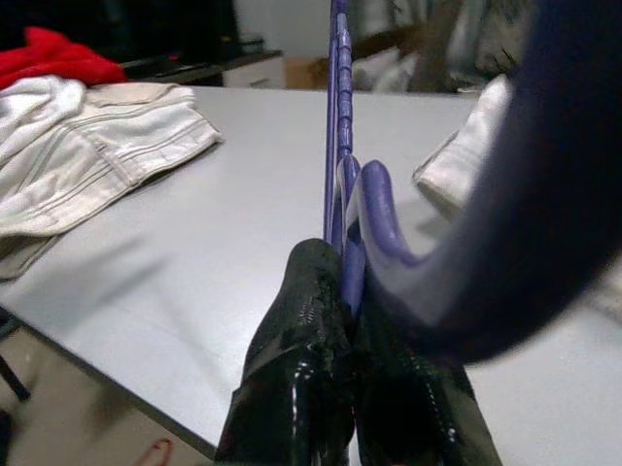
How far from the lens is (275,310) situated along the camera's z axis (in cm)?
7.0

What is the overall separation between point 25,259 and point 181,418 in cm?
22.9

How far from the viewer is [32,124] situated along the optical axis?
43.1cm

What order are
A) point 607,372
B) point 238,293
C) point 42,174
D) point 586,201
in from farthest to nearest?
point 42,174, point 238,293, point 607,372, point 586,201

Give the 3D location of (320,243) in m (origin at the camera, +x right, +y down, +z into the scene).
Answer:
(0.002, 0.003, 0.087)

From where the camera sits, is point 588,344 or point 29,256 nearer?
point 588,344

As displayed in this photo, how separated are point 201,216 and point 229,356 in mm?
196

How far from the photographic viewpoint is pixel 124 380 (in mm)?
233

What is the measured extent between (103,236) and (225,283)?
0.552 feet

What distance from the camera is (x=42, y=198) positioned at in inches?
15.64

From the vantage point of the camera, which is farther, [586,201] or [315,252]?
[315,252]

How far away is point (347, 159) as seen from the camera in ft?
0.364

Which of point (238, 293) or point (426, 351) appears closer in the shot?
point (426, 351)

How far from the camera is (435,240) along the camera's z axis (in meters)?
0.321

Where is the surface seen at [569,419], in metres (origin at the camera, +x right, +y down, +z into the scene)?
(0.121, 0.089, 0.183)

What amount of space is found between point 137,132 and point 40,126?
9.7 centimetres

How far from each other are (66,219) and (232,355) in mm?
264

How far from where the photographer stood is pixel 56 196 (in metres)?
0.407

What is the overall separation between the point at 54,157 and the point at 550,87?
489 mm

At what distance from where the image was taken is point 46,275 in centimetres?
34.2

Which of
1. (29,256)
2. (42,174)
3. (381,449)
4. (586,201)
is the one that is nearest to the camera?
(586,201)

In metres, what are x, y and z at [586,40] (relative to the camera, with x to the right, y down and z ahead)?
(0.026, -0.017, 0.037)

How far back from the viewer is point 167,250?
1.156 ft
